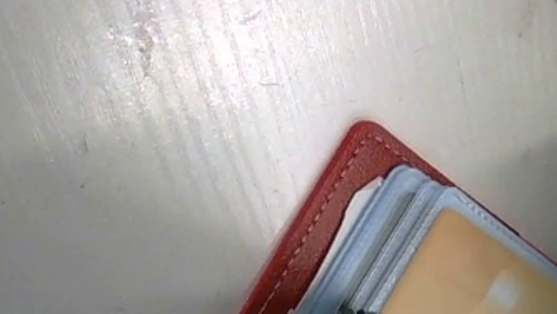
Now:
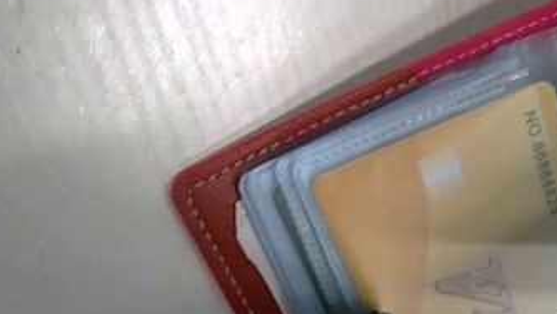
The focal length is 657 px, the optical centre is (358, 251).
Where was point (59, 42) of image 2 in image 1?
[117, 179]
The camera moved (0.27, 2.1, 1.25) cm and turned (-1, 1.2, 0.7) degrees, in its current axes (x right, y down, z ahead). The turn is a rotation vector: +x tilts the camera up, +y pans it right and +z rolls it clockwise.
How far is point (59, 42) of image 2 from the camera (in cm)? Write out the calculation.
Same point in image 1: (117, 179)
Lens distortion: small
Corrected for the turn = (117, 179) rotated by (1, -1.2, -0.7) degrees = (100, 170)
Shift in y = 170 - 42 = 128 px
Pixels from centre = 170 - 251 = -81 px
Depth = (focal length * move down - pixels from centre * move ahead) / shift = (657 * 2.1 - (-81) * 1.25) / 128 = (1379.7 - (-101.25)) / 128 = 1480.95 / 128 = 11.6 cm
